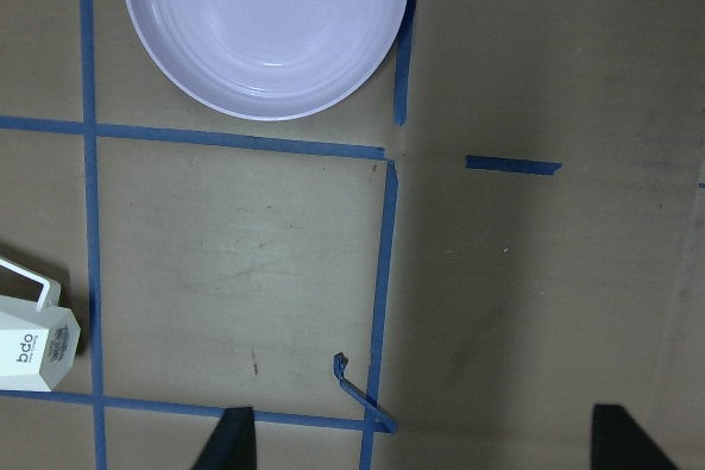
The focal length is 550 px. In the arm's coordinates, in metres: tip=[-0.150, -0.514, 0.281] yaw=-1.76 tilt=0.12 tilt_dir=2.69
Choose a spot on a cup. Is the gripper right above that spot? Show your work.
Cup: at (38, 331)
Where the gripper would land: (410, 207)
Error right in the picture ≈ -0.280 m
Error up in the picture ≈ -0.083 m
Picture right, in the arm's axes = (cos(yaw), sin(yaw)) = (cos(-1.76), sin(-1.76)) = (-0.188, -0.982)
Picture up, in the arm's axes = (-sin(yaw), cos(yaw)) = (0.982, -0.188)
Move = error right × picture right + error up × picture up = -0.280 × (-0.188, -0.982) + (-0.083) × (0.982, -0.188) = (-0.029, 0.291) m
Goal = tip + move = (-0.150, -0.514) + (-0.029, 0.291) = (-0.179, -0.223) m
Length of the move = √((-0.029)² + 0.291²) = 0.292 m
Lined up (within 0.02 m)? 0.292 ≥ 0.02, so no
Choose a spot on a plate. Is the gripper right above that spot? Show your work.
Plate: at (268, 22)
Where the gripper would land: (410, 207)
Error right in the picture ≈ -0.105 m
Error up in the picture ≈ 0.141 m
Picture right, in the arm's axes = (cos(yaw), sin(yaw)) = (cos(-1.76), sin(-1.76)) = (-0.188, -0.982)
Picture up, in the arm's axes = (-sin(yaw), cos(yaw)) = (0.982, -0.188)
Move = error right × picture right + error up × picture up = -0.105 × (-0.188, -0.982) + 0.141 × (0.982, -0.188) = (0.158, 0.077) m
Goal = tip + move = (-0.150, -0.514) + (0.158, 0.077) = (0.008, -0.437) m
Length of the move = √(0.158² + 0.077²) = 0.176 m
Lined up (within 0.02 m)? 0.176 ≥ 0.02, so no
